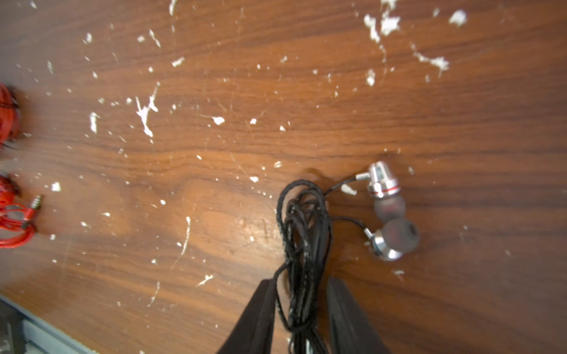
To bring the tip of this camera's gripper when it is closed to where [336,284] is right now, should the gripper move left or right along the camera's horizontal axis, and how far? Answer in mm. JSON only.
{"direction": "right", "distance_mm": 17}

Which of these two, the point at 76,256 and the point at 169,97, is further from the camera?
the point at 76,256

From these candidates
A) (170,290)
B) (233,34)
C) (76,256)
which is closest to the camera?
(233,34)

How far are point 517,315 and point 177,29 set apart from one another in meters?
0.21

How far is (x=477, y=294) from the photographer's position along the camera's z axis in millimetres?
78

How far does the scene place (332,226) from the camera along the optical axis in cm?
9.6

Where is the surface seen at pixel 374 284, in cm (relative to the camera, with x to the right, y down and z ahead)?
(3.7, 4.6, 9.1)

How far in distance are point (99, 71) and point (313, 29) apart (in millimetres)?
165

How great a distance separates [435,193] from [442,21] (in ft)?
0.21

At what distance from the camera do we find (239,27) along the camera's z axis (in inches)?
4.24

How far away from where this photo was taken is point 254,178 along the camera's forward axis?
108mm

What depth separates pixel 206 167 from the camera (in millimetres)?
119

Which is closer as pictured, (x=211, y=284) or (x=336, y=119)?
(x=336, y=119)

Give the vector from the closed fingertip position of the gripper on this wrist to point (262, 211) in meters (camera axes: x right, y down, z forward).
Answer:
(-0.017, -0.033, 0.013)

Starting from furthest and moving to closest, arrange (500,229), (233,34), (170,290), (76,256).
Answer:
(76,256) → (170,290) → (233,34) → (500,229)

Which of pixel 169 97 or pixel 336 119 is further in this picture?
pixel 169 97

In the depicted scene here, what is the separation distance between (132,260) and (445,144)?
8.23 inches

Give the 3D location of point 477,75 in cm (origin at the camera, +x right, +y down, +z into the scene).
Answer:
(7.0, -3.7, 7.5)

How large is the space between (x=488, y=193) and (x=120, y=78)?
21.9 cm

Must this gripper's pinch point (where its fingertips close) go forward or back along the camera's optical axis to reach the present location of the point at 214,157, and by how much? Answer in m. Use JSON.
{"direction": "forward", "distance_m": 0.021}

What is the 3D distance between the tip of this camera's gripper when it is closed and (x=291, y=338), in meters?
0.03

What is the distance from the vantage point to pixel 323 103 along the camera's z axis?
0.10 m

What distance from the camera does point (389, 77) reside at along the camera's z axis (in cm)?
8.5

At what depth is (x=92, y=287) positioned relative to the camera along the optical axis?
17.1 centimetres

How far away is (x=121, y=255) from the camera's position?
0.506 ft

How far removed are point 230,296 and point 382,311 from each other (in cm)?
8.5

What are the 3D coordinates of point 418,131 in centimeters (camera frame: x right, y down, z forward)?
(5.2, -1.8, 8.3)
